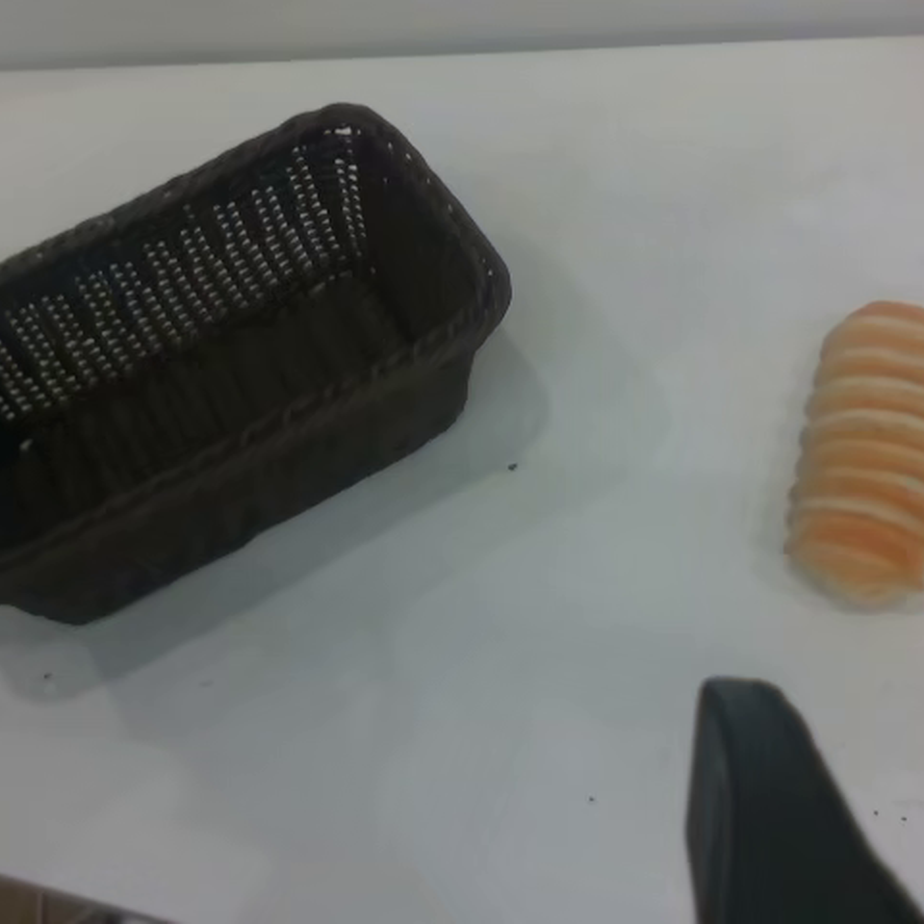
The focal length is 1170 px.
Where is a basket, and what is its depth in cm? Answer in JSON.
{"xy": [453, 231], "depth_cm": 51.6}
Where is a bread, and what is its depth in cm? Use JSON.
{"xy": [880, 453], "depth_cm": 47.7}
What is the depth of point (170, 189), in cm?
58.3
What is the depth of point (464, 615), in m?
0.534
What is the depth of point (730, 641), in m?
0.495
